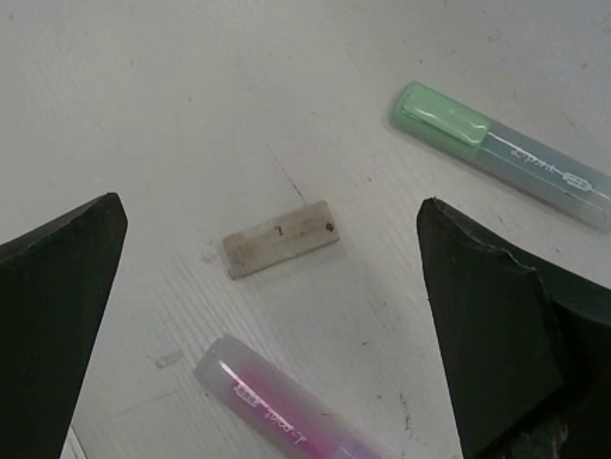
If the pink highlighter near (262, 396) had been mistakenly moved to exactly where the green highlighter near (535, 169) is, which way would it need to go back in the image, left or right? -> left
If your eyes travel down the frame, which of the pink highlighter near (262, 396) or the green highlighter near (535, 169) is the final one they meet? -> the pink highlighter
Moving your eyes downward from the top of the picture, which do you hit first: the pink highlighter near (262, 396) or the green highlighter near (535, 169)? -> the green highlighter
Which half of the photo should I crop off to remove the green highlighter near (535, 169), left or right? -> right
